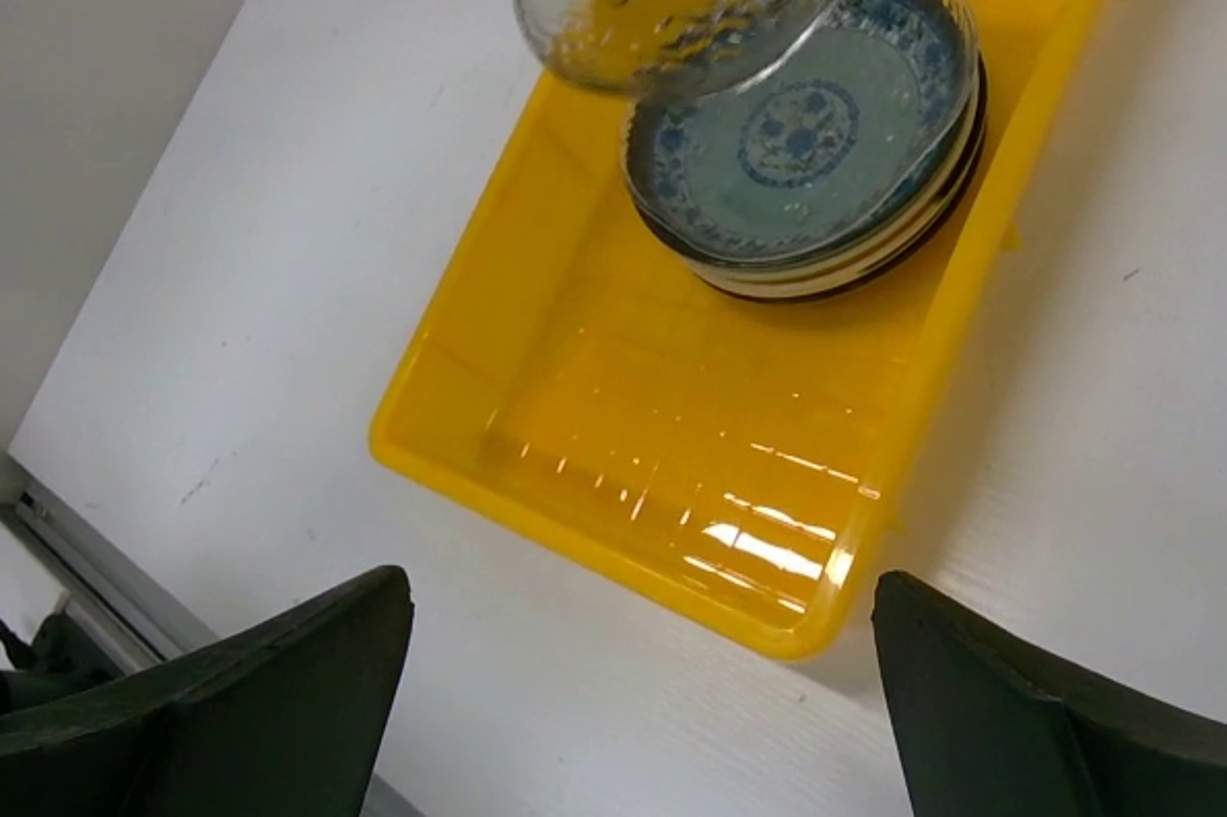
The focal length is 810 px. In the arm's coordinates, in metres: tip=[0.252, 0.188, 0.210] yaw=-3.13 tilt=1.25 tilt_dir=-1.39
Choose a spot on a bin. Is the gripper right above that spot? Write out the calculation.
Bin: pixel (632, 430)
Where the gripper would land: (887, 683)
Error right in the image ≈ -0.112 m
Error up in the image ≈ 0.124 m
Image right, in the arm's axes = (cos(yaw), sin(yaw)) = (cos(-3.13), sin(-3.13)) = (-1.000, -0.012)
Image up, in the arm's axes = (-sin(yaw), cos(yaw)) = (0.012, -1.000)
Move = error right × image right + error up × image up = -0.112 × (-1.000, -0.012) + 0.124 × (0.012, -1.000) = (0.113, -0.123) m
New position = tip + move = (0.252, 0.188) + (0.113, -0.123) = (0.365, 0.065) m
Length of the move = √(0.113² + (-0.123)²) = 0.167 m
Lined up (within 0.02 m)? 0.167 ≥ 0.02, so no
